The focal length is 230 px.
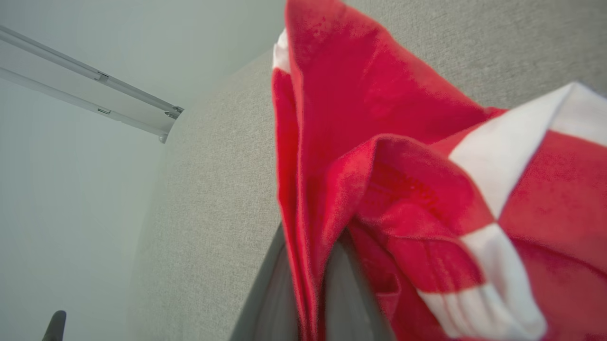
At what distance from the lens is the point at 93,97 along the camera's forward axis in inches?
31.59

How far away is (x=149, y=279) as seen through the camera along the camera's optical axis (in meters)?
0.36

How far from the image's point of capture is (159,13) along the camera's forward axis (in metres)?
0.59

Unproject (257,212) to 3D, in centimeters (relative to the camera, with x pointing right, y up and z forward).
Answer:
(-4.5, -4.3, 23.4)

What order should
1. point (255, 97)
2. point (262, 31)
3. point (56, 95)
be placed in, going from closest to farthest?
point (255, 97)
point (262, 31)
point (56, 95)

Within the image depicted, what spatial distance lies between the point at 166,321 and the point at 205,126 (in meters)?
0.29

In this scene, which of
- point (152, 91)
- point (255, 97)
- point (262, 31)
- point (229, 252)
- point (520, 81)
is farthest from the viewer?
point (152, 91)

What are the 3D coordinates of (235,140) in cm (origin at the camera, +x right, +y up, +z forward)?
(-8.9, 3.9, 30.7)

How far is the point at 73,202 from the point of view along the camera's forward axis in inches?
27.98

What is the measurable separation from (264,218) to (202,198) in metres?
0.13

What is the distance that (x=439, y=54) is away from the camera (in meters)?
0.17

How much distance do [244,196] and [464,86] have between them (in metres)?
0.22

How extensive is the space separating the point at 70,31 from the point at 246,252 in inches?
35.83

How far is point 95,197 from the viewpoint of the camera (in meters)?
0.76

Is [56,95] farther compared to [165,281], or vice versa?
[56,95]

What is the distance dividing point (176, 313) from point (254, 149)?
228 millimetres

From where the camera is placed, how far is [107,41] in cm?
68.6

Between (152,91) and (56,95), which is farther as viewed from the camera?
(152,91)

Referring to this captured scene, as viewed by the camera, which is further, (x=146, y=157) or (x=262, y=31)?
(x=146, y=157)

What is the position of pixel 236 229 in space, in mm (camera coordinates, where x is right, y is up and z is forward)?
(-71, -64, 248)

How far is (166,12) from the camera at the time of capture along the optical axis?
1.908 ft

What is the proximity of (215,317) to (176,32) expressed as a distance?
0.72 meters

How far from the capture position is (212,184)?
0.31m
